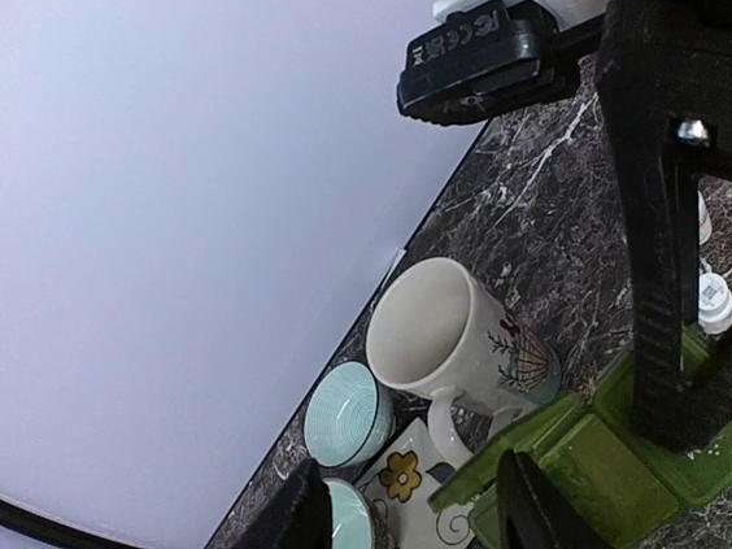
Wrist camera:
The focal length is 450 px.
Question: How far to the side of the end effector does the small teal cup near (x=351, y=419) lie?
Answer: left 2.4 inches

Question: Give the along-axis distance from the fingertip plane to the small teal cup near (x=351, y=419).
Answer: roughly 10.3 inches

